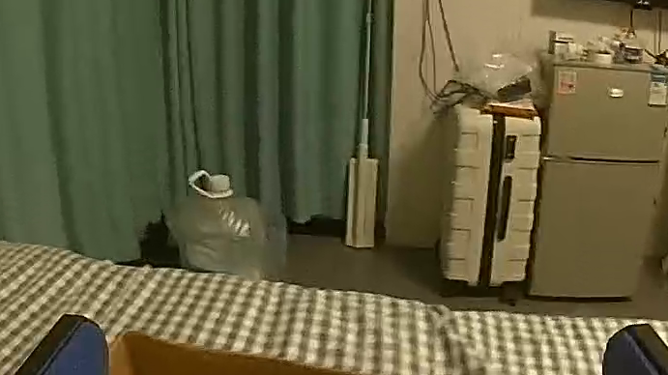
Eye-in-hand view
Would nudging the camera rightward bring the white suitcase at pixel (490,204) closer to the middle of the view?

yes

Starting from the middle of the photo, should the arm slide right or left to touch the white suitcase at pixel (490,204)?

right

